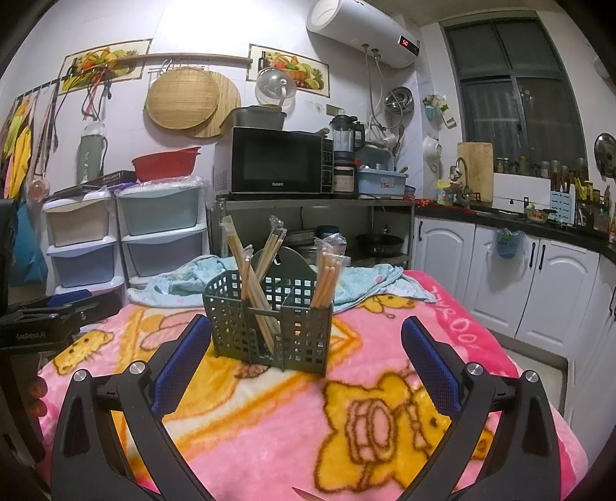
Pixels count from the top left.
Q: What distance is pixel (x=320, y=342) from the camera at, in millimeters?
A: 285 millimeters
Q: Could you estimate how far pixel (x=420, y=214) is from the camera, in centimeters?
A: 136 centimeters
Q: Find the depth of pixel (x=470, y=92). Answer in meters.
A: 1.34 meters
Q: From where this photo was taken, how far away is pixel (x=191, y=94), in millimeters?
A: 869 millimeters
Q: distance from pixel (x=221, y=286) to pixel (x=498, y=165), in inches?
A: 77 inches
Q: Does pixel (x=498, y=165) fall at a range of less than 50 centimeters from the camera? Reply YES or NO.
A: NO
